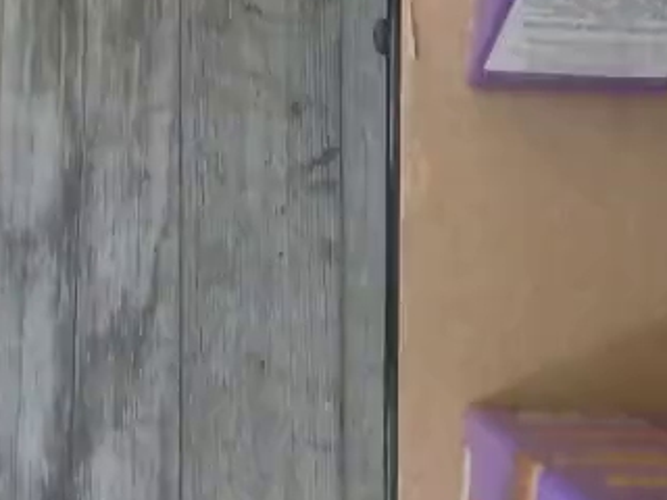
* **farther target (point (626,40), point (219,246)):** point (219,246)
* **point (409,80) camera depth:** 30.6 centimeters
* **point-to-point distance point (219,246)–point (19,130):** 6.6 centimeters
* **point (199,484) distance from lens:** 36.9 centimeters
